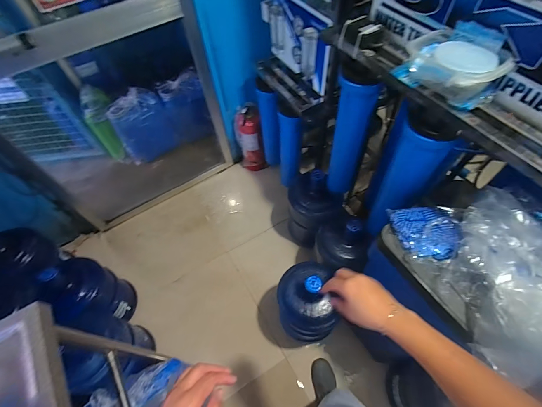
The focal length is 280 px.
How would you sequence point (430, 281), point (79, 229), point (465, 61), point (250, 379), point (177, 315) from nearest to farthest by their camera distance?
1. point (465, 61)
2. point (430, 281)
3. point (250, 379)
4. point (177, 315)
5. point (79, 229)

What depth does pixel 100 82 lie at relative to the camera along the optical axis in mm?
1922

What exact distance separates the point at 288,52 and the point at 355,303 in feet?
3.43

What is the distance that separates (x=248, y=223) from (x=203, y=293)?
17.96 inches

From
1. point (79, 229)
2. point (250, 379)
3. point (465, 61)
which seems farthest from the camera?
point (79, 229)

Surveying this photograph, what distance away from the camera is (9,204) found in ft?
4.17

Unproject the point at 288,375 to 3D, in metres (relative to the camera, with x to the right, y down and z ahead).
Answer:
(0.080, 0.766, 1.236)

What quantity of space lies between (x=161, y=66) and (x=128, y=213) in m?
1.05

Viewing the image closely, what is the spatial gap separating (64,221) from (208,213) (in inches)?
30.38

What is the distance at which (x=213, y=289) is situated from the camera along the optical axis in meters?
1.48

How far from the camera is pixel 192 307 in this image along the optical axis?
1.43 m

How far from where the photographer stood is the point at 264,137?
1.52 meters

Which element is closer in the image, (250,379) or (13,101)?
(250,379)

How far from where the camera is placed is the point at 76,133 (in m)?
1.97

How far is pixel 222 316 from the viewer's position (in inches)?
56.00

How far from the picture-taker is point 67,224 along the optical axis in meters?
1.54

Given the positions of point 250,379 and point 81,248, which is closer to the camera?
point 250,379

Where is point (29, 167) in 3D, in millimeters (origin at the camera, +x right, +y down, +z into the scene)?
(-1136, -170, 1307)

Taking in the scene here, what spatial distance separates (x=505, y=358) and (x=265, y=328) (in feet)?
3.39

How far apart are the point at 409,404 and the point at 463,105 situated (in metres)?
0.99

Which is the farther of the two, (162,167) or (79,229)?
(162,167)

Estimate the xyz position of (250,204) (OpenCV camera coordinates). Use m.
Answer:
(-0.126, 0.006, 1.714)

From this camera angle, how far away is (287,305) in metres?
1.03
